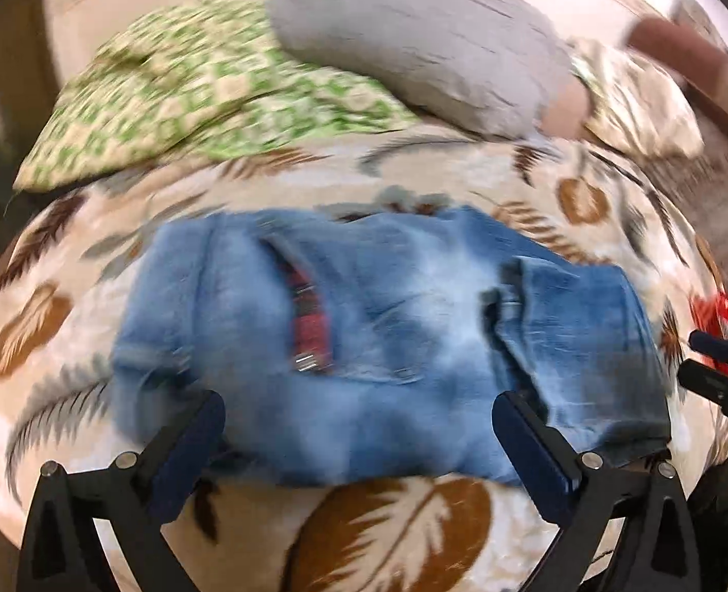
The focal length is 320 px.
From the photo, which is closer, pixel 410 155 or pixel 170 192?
pixel 170 192

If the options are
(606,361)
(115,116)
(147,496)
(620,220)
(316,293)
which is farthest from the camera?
(620,220)

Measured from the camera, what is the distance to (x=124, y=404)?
0.130 meters

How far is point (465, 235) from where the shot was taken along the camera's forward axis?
23.2cm

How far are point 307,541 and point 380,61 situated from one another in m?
0.575

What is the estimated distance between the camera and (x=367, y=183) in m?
0.353

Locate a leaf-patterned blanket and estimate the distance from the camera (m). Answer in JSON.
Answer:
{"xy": [388, 530], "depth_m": 0.151}

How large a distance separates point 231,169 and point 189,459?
1.195 feet

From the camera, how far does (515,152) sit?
43.8 cm

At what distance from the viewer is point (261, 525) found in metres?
0.144

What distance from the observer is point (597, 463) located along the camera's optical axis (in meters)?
0.059

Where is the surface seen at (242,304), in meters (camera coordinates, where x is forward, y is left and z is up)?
(0.169, 0.068, -0.005)

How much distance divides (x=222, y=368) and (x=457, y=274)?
0.550 ft

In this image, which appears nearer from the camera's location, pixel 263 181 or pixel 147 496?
pixel 147 496

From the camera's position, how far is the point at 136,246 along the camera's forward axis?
0.272m

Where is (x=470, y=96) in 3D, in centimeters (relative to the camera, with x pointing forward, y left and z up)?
(40.3, -16.8, 31.3)

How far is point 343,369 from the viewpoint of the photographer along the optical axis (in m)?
0.161

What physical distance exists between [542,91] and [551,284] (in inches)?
17.34
